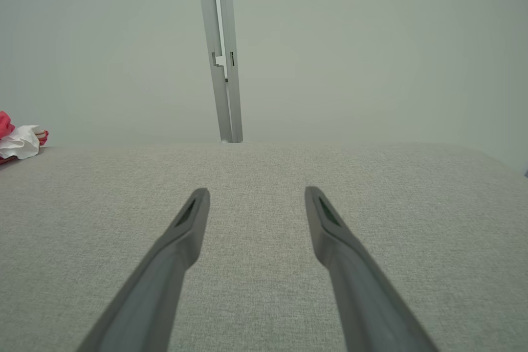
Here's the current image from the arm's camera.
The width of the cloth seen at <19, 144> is 2.6 in.
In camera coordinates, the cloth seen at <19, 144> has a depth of 18.3 in.
